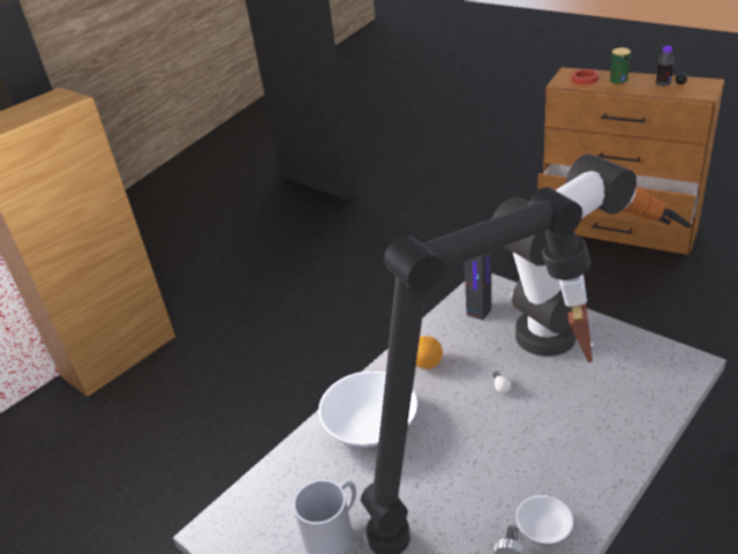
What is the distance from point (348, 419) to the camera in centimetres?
148.0

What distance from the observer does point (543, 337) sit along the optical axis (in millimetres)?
1568

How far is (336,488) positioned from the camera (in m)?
1.241

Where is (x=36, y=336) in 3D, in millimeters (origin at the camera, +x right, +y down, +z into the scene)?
(-1220, 218, 2693)

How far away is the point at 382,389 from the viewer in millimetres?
1514

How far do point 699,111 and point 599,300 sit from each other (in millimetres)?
774

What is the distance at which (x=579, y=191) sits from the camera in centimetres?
148.4

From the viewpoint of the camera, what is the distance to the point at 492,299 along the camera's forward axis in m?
1.748

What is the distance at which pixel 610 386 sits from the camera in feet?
4.861

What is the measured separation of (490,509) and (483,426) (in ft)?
0.629

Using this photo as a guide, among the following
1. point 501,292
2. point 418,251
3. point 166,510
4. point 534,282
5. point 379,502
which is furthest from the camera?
point 166,510

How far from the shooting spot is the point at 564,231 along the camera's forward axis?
1.096 meters

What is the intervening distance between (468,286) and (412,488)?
506mm

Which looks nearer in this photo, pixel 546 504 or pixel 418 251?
pixel 418 251

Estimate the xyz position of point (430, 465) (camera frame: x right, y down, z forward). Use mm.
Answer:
(115, 351, 1369)

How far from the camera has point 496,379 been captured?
1.501 metres

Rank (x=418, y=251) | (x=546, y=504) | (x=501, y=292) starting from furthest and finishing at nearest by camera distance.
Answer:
(x=501, y=292) → (x=546, y=504) → (x=418, y=251)

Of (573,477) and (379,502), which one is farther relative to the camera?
(573,477)

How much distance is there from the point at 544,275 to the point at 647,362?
30.2cm

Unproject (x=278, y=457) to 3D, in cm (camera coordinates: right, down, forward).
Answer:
(-17.6, 35.0, 142.6)

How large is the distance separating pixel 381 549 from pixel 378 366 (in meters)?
0.467

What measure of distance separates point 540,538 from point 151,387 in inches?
72.66

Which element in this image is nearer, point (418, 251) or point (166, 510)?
point (418, 251)
